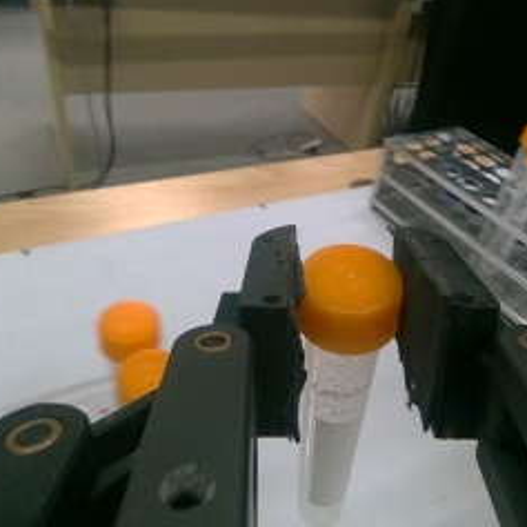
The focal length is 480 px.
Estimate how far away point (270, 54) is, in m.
1.55
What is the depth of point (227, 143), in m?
2.03
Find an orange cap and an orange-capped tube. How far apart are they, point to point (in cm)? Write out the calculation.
Orange cap: pixel (130, 323), depth ≈ 16.4 cm
Orange-capped tube: pixel (350, 310), depth ≈ 8.8 cm
Offset in the image plane ≈ 6.7 cm
Depth offset = 16.4 − 8.8 = 7.6 cm
Total distance = √(offset in the image plane² + depth offset²) = √(6.7² + 7.6²) = 10.1 cm
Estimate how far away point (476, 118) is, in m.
1.43
